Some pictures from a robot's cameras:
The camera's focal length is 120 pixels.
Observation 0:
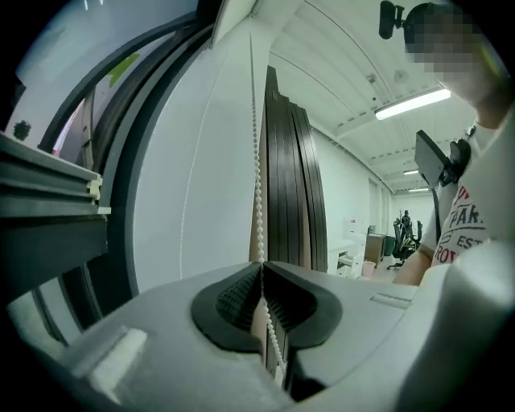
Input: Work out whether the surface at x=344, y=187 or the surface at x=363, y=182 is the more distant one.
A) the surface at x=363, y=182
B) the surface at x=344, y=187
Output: A) the surface at x=363, y=182
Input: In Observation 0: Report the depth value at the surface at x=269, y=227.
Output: 1 ft
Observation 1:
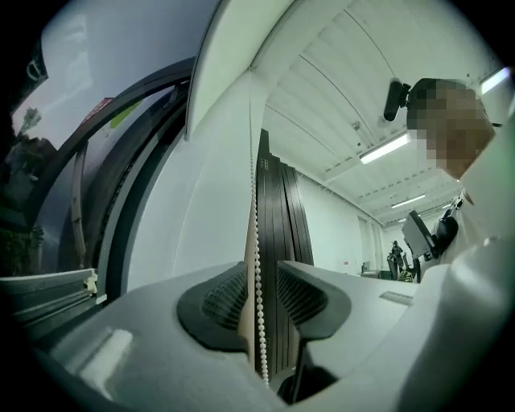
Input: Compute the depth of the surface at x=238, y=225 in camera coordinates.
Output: 1 ft
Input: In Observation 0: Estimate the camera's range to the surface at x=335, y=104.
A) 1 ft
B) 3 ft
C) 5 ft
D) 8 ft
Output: C) 5 ft
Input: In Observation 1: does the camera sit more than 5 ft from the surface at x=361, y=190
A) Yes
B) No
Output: A) Yes
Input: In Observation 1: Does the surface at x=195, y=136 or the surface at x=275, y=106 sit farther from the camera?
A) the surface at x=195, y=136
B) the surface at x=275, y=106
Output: B) the surface at x=275, y=106
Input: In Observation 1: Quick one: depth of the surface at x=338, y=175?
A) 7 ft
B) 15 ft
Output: A) 7 ft
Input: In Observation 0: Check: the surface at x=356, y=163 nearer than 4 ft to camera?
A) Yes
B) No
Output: B) No
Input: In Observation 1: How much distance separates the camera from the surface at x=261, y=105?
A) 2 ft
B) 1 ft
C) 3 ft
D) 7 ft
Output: A) 2 ft
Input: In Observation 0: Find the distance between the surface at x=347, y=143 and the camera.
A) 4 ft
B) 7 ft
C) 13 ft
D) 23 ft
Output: B) 7 ft
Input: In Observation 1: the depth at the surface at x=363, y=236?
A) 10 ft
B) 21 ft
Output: A) 10 ft
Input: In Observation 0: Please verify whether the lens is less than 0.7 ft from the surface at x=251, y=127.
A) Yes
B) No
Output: B) No
